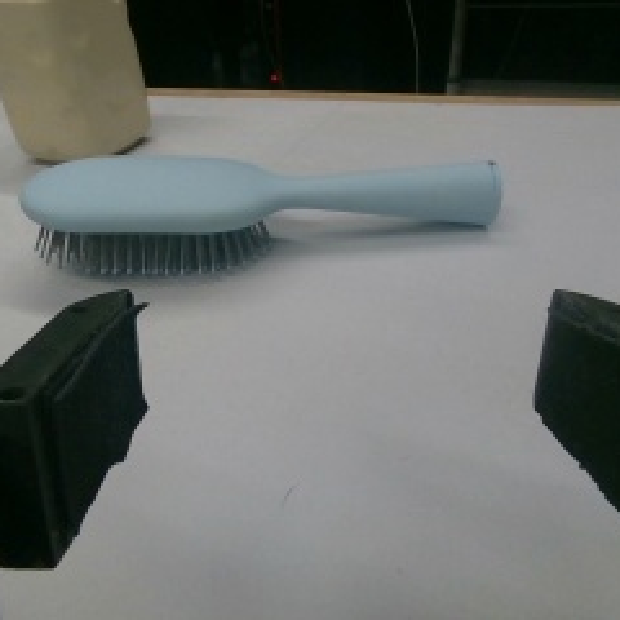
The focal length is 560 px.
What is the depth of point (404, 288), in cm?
24.0
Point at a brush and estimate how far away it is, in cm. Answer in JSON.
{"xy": [135, 213], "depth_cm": 23.8}
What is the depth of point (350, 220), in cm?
29.4
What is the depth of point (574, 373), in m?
0.088
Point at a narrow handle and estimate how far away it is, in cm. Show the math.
Location: (440, 192)
Opposite edges: (309, 208), (499, 191)
Apparent span = sqrt((499 - 309)^2 + (208 - 191)^2) = 191 px
Actual span: about 8.9 cm
Distance = focal length * actual span / apparent span = 560 * 8.9 / 191 = 26.1 cm
